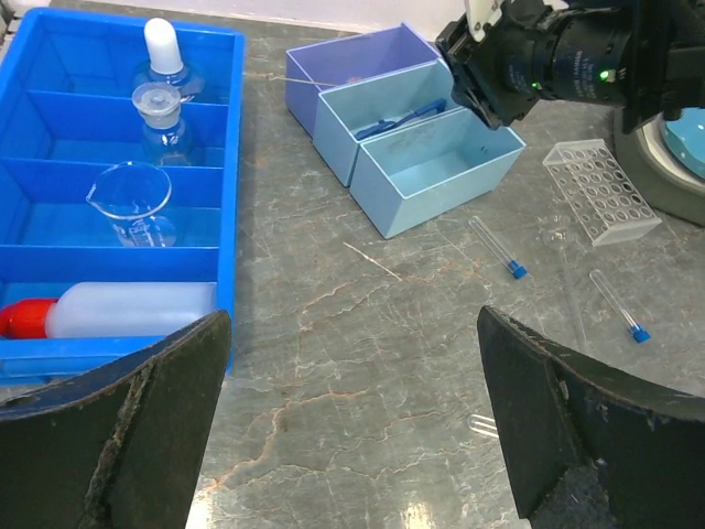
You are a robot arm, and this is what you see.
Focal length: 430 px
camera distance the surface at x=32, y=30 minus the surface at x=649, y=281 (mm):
-101
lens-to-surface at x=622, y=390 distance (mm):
79
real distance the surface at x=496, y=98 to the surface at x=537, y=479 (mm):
310
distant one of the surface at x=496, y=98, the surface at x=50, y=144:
surface at x=50, y=144
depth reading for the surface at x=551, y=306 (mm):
448
